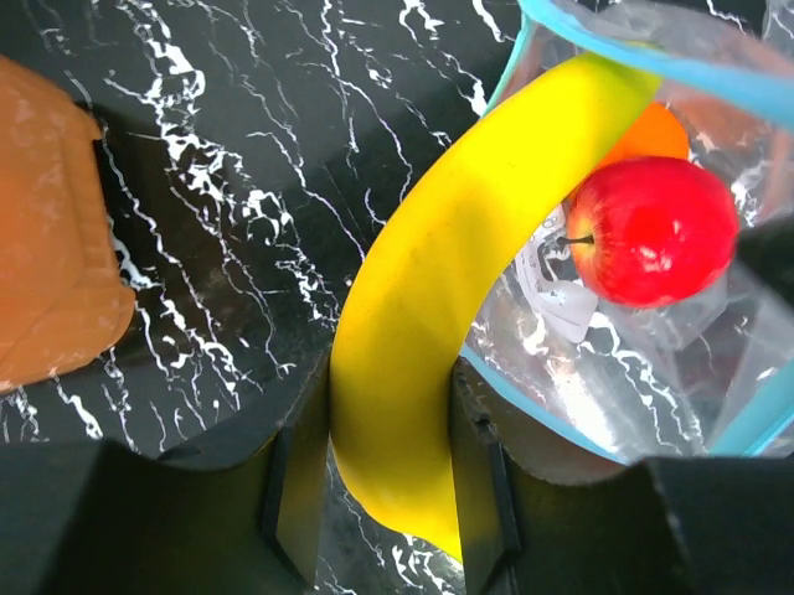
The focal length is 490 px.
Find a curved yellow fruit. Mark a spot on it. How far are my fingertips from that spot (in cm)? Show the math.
Where the fingertips would meet: pixel (392, 364), depth ≈ 14.9 cm
Curved yellow fruit: pixel (428, 273), depth ≈ 11.9 cm
Ahead = object depth − fingertip depth = 11.9 − 14.9 = -3.0 cm
Right of the fingertips ≈ 0.9 cm
Down from the fingertips ≈ -2.6 cm
Total distance = √(ahead² + right² + down²) = √((-3.0)² + 0.9² + (-2.6)²) = 4.1 cm
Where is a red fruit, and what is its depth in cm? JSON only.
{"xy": [660, 220], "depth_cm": 18.9}
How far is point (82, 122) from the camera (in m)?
0.38
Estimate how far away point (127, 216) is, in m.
0.41
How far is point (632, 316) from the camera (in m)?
0.35
